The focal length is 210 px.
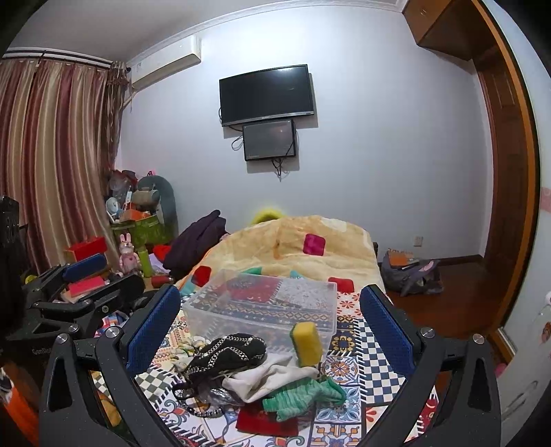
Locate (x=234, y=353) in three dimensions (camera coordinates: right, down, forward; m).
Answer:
(-0.043, 0.157, 0.231)

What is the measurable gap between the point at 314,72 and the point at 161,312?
182.2 cm

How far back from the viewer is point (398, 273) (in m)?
1.25

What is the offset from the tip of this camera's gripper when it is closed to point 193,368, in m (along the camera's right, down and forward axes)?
(-0.098, 0.145, 0.089)

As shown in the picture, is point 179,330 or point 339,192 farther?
point 339,192

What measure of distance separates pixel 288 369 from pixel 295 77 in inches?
67.28

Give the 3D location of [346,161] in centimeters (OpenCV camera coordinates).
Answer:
(59.0, -50.8, 148.4)

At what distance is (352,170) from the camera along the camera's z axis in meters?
1.49

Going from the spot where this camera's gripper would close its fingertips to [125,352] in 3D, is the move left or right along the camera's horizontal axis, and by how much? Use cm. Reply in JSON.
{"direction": "left", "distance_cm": 5.5}

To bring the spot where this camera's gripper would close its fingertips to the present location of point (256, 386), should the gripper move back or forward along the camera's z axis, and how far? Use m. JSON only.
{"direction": "forward", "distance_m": 0.081}

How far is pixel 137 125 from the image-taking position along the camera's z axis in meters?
1.77

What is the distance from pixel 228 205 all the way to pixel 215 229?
28.87 inches

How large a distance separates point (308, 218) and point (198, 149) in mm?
1282

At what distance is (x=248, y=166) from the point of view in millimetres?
1662

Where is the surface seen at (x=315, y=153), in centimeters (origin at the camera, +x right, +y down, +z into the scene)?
(35.0, -56.6, 152.2)

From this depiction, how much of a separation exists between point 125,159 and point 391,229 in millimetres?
2759

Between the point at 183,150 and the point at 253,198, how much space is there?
795 millimetres

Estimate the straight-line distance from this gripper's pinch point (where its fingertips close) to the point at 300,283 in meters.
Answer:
0.34

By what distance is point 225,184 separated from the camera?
1.75 m

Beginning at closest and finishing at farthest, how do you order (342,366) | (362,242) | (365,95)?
1. (342,366)
2. (362,242)
3. (365,95)

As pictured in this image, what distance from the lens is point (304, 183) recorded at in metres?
1.61

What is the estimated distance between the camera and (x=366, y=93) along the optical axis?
4.217 ft

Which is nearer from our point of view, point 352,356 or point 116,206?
point 352,356

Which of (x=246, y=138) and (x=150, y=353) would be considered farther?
(x=246, y=138)

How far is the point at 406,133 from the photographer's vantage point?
1.30 metres

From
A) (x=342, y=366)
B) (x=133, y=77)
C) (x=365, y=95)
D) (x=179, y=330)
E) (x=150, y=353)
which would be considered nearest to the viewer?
(x=150, y=353)

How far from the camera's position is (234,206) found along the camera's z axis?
5.861 ft
